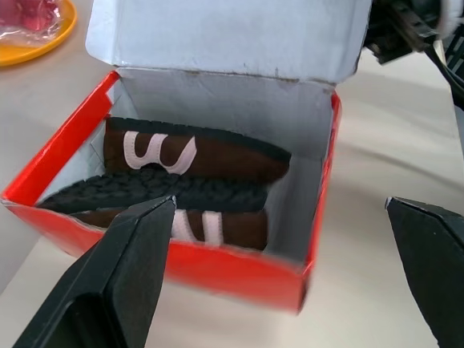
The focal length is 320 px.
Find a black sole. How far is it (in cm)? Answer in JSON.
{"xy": [120, 190], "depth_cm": 21.5}
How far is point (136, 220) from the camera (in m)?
0.077
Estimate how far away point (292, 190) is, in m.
0.281
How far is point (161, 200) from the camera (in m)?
0.096
